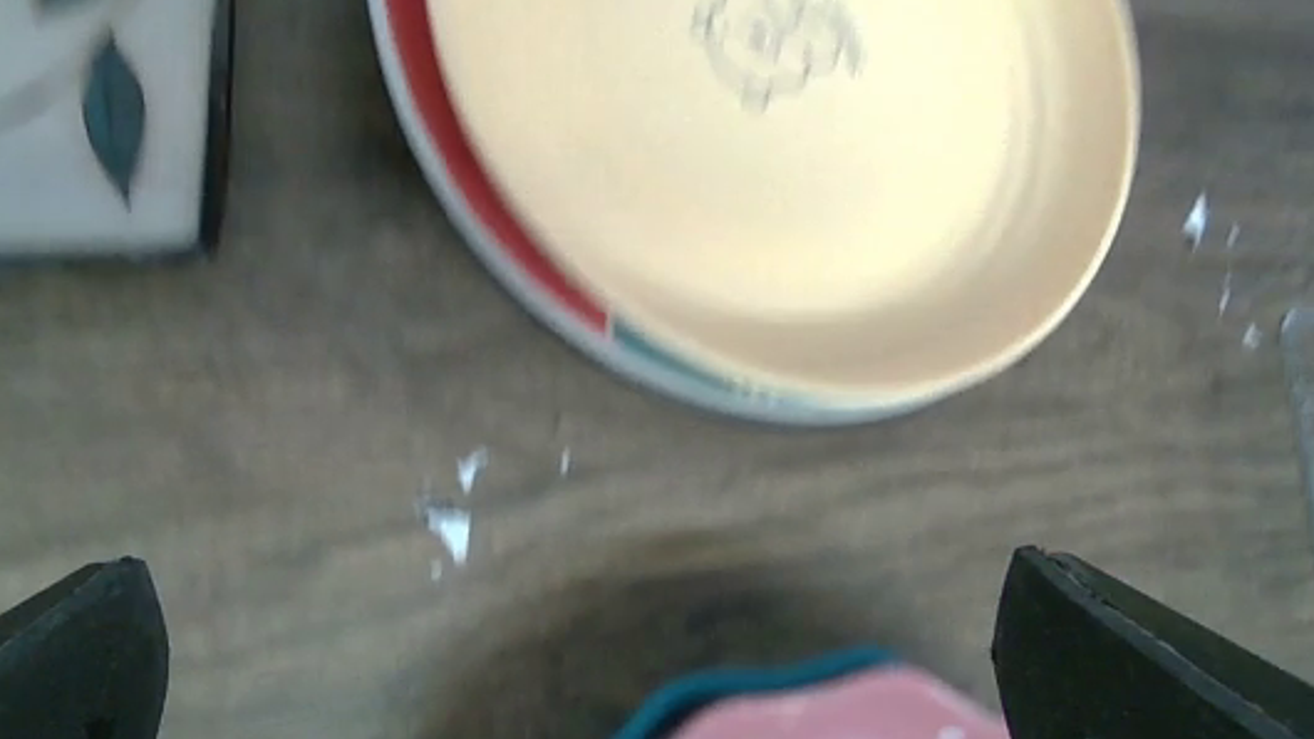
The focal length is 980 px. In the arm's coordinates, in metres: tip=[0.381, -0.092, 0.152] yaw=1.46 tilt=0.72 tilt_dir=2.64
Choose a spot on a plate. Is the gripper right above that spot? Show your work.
Plate: at (777, 3)
Where the gripper would land: (385, 537)
Offset right in the picture ≈ 0.096 m
Offset up in the picture ≈ 0.138 m
Picture right, in the arm's axes = (cos(yaw), sin(yaw)) = (cos(1.46), sin(1.46)) = (0.111, 0.994)
Picture up, in the arm's axes = (-sin(yaw), cos(yaw)) = (-0.994, 0.111)
Move = offset right · picture right + offset up · picture up = 0.096 · (0.111, 0.994) + 0.138 · (-0.994, 0.111) = (-0.127, 0.111) m
New position = tip + move = (0.381, -0.092) + (-0.127, 0.111) = (0.254, 0.019) m
Length of the move = √((-0.127)² + 0.111²) = 0.169 m
Lined up (within 0.02 m)? 0.169 ≥ 0.02, so no
